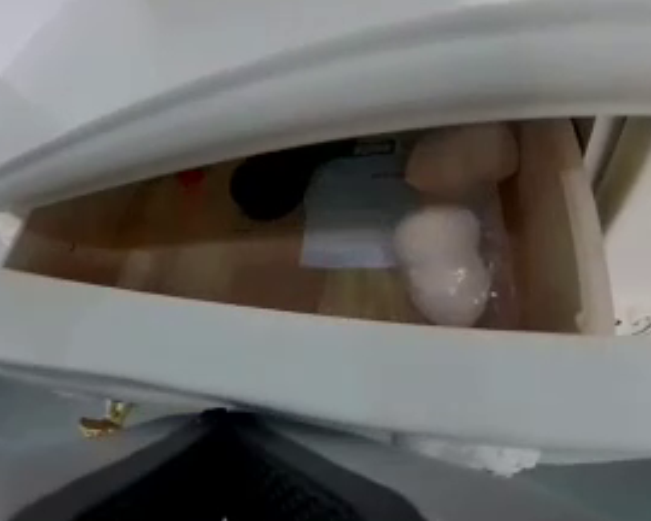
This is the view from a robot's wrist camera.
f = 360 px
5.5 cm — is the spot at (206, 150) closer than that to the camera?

No.

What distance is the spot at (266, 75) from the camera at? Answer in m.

Approximately 0.088 m.

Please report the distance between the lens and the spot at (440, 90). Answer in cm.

Approximately 8.2 cm.

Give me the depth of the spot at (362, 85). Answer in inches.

Approximately 3.3 in.

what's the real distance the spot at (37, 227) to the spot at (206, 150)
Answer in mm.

Approximately 185 mm.

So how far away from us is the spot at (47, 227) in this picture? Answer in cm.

Approximately 20.5 cm.

